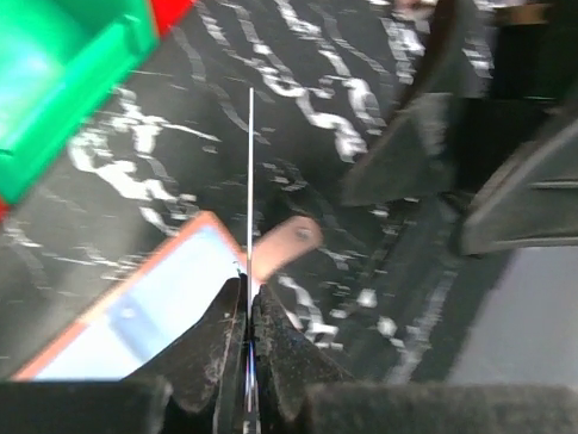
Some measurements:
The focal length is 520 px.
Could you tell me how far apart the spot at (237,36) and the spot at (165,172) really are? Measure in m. About 0.113 meters apart.
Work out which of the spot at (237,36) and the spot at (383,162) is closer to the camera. The spot at (383,162), by the look of it.
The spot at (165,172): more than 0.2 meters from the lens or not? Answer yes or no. Yes
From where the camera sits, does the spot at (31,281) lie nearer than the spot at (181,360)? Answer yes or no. No
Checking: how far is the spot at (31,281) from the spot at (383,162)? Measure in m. 0.189 meters or so.
